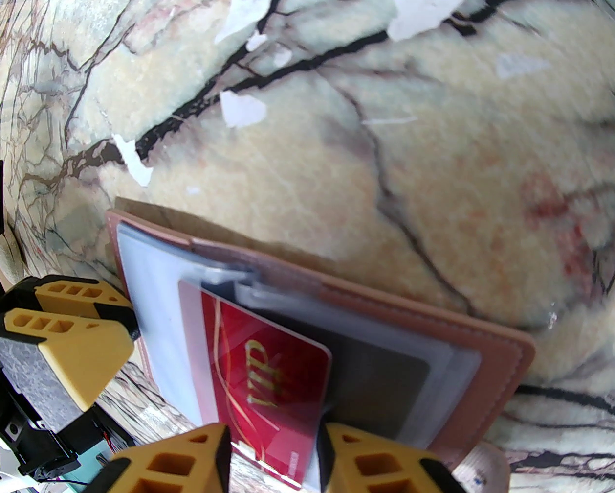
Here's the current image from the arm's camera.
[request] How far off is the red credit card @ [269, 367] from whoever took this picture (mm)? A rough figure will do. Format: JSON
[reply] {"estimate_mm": 89}
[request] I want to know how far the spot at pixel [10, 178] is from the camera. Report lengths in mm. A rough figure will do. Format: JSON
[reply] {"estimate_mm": 242}
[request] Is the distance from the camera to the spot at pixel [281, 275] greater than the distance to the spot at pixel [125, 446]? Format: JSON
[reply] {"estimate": false}
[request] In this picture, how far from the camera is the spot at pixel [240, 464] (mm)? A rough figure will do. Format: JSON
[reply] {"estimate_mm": 153}
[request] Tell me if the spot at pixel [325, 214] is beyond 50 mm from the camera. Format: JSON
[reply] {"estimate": true}
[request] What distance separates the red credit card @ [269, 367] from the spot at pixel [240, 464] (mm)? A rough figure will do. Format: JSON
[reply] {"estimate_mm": 114}
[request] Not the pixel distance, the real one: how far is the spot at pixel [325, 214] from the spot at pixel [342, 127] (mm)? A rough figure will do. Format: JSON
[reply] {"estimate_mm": 22}
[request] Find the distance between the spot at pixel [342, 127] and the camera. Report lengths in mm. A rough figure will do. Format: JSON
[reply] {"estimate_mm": 70}
